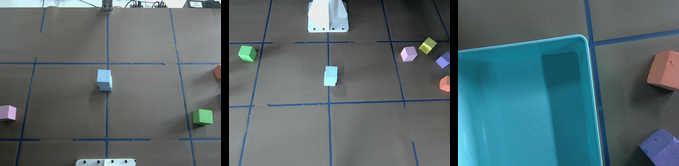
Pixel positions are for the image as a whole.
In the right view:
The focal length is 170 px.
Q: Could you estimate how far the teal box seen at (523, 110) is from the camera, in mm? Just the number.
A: 367
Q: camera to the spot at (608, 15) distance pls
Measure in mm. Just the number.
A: 354
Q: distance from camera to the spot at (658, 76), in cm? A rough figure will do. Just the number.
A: 32
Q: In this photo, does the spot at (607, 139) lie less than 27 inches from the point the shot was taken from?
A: Yep.
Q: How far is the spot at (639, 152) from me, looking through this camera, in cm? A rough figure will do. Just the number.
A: 37
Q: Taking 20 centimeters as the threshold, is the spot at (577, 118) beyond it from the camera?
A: Yep.
